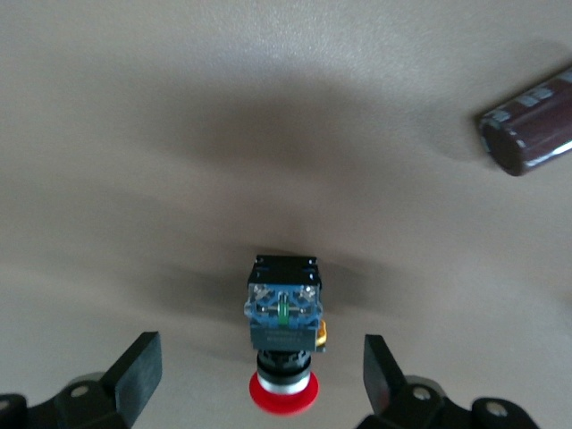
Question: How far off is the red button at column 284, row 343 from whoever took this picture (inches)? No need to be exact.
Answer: 7 in

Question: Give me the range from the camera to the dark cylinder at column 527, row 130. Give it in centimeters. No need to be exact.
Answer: 13 cm

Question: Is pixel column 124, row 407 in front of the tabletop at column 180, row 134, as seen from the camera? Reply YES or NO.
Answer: YES

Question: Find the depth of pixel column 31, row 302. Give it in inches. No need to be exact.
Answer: 8 in

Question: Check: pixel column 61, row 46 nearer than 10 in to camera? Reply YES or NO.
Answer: YES

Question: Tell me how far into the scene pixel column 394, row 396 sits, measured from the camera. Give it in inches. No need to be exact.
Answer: 4 in

